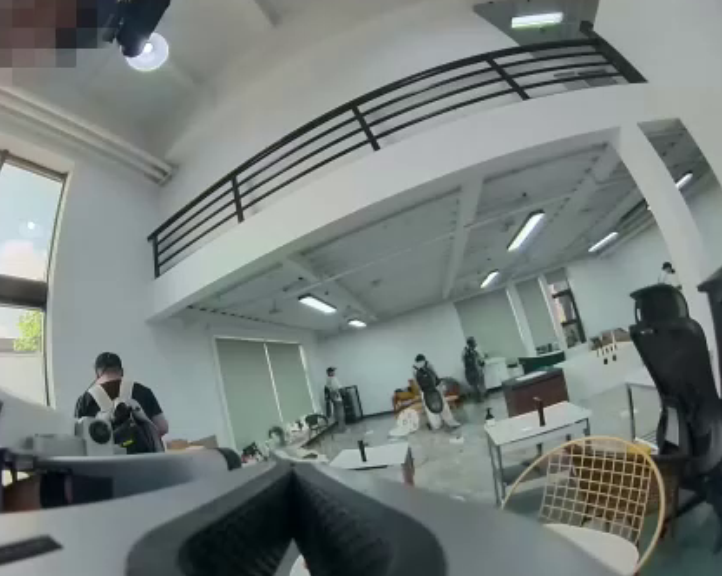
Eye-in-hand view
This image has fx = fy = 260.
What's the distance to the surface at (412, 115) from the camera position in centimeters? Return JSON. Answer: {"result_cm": 245}
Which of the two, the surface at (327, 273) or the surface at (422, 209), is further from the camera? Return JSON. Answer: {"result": "surface at (327, 273)"}
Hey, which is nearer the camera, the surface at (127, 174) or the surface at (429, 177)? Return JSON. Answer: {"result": "surface at (429, 177)"}
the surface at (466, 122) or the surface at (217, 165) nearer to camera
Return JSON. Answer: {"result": "surface at (466, 122)"}
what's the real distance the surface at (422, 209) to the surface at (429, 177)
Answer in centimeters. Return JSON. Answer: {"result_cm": 90}
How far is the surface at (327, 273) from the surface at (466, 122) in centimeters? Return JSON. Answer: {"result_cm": 250}
